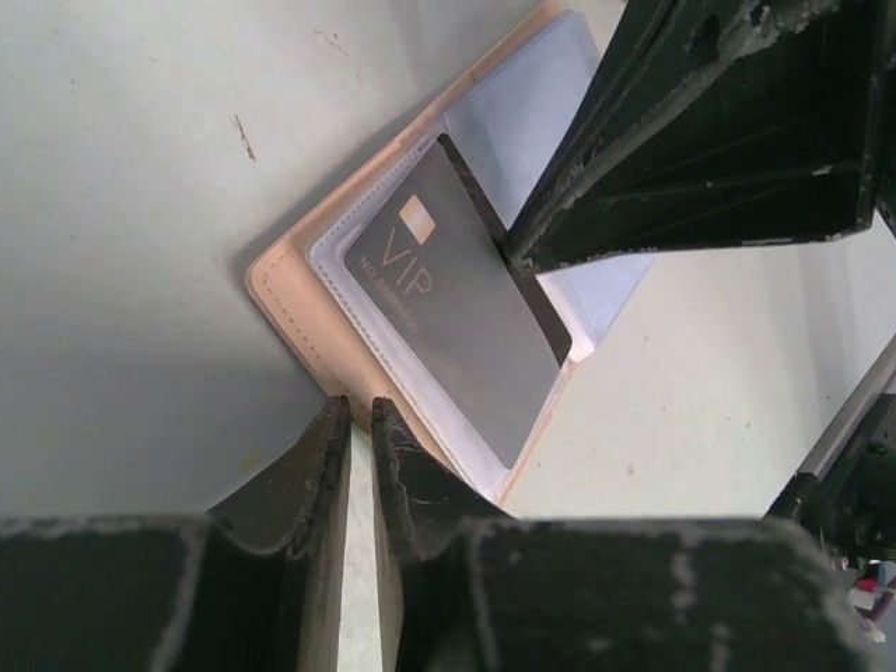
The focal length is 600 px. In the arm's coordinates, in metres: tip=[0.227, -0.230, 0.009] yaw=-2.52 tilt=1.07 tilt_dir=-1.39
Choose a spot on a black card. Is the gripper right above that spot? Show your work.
Black card: at (424, 265)
Going straight down, the gripper lands at: (342, 408)
Gap right in the picture ≈ 0.019 m
Gap up in the picture ≈ 0.037 m
Picture right, in the arm's axes = (cos(yaw), sin(yaw)) = (cos(-2.52), sin(-2.52)) = (-0.813, -0.582)
Picture up, in the arm's axes = (-sin(yaw), cos(yaw)) = (0.582, -0.813)
Move = gap right × picture right + gap up × picture up = 0.019 × (-0.813, -0.582) + 0.037 × (0.582, -0.813) = (0.006, -0.041) m
Target = tip + move = (0.227, -0.230) + (0.006, -0.041) = (0.233, -0.271) m
Length of the move = √(0.006² + (-0.041)²) = 0.041 m
Lined up (within 0.02 m)? 0.041 ≥ 0.02, so no
